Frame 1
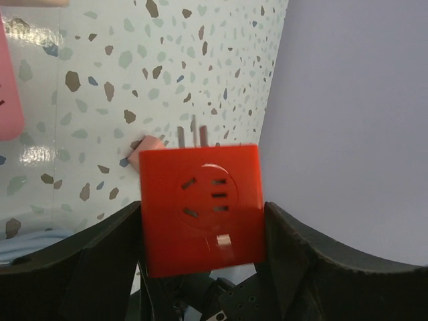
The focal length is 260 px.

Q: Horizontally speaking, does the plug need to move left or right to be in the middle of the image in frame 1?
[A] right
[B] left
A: [A] right
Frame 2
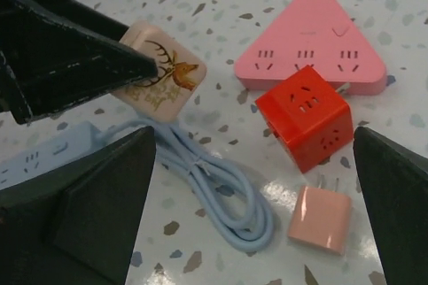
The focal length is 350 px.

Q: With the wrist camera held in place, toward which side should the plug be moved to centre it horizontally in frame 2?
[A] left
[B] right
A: [A] left
